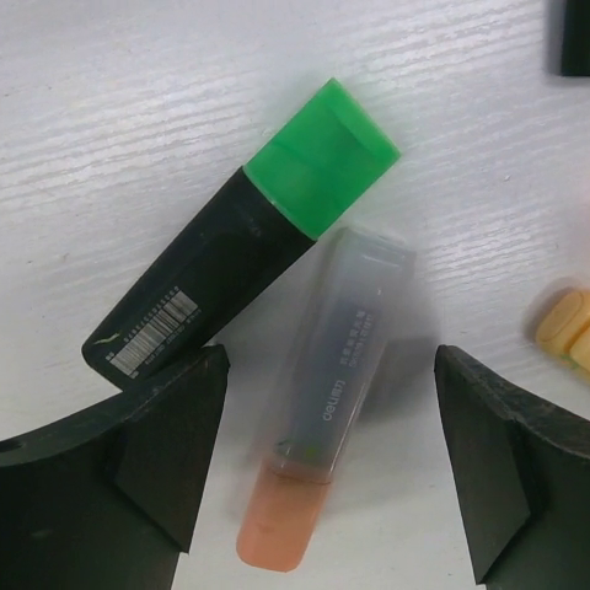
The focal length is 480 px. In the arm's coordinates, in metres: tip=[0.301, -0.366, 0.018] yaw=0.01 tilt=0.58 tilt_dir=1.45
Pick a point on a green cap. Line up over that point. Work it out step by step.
Green cap: at (321, 154)
Going straight down, the gripper lands at: (330, 354)
Offset right in the picture ≈ -0.001 m
Offset up in the picture ≈ 0.060 m
Picture right, in the arm's axes = (cos(yaw), sin(yaw)) = (cos(0.01), sin(0.01)) = (1.000, 0.010)
Picture up, in the arm's axes = (-sin(yaw), cos(yaw)) = (-0.010, 1.000)
Move = offset right × picture right + offset up × picture up = -0.001 × (1.000, 0.010) + 0.060 × (-0.010, 1.000) = (-0.002, 0.060) m
New position = tip + move = (0.301, -0.366) + (-0.002, 0.060) = (0.299, -0.306) m
Distance to move = √((-0.002)² + 0.060²) = 0.060 m
Lined up before moving (within 0.02 m)? 0.060 ≥ 0.02, so no
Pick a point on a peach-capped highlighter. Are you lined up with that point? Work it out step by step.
Peach-capped highlighter: at (343, 322)
Going straight down, the gripper lands at: (330, 354)
Offset right in the picture ≈ 0.004 m
Offset up in the picture ≈ 0.013 m
Picture right, in the arm's axes = (cos(yaw), sin(yaw)) = (cos(0.01), sin(0.01)) = (1.000, 0.010)
Picture up, in the arm's axes = (-sin(yaw), cos(yaw)) = (-0.010, 1.000)
Move = offset right × picture right + offset up × picture up = 0.004 × (1.000, 0.010) + 0.013 × (-0.010, 1.000) = (0.004, 0.013) m
New position = tip + move = (0.301, -0.366) + (0.004, 0.013) = (0.305, -0.353) m
Distance to move = √(0.004² + 0.013²) = 0.014 m
Lined up (within 0.02 m)? 0.014 < 0.02, so yes
